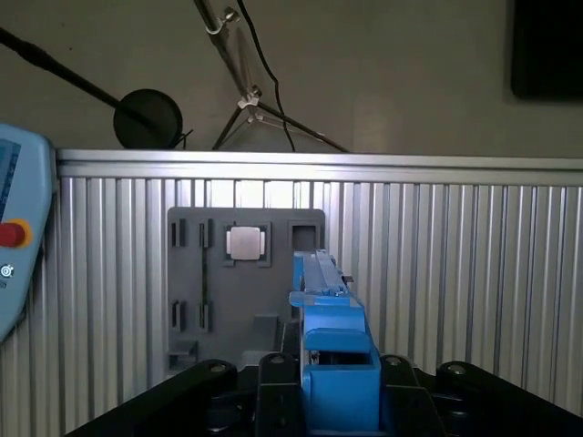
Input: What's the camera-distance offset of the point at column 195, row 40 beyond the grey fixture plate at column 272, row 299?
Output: The point at column 195, row 40 is 78.5 centimetres farther back.
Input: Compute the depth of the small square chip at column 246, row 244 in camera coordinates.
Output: About 46.0 centimetres from the camera.
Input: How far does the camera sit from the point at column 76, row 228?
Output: The depth is 47.5 centimetres.
